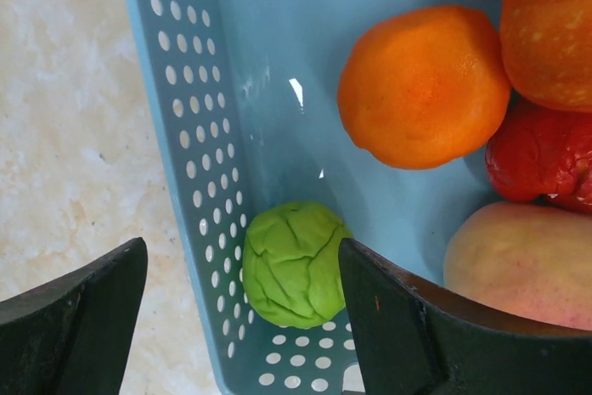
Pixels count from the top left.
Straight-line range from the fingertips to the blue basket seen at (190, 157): 5.3 centimeters.
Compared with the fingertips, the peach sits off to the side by 12.0 centimeters right.
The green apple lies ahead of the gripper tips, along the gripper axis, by 1.0 centimeters.
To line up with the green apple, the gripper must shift right.
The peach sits 15.0 centimeters from the camera.
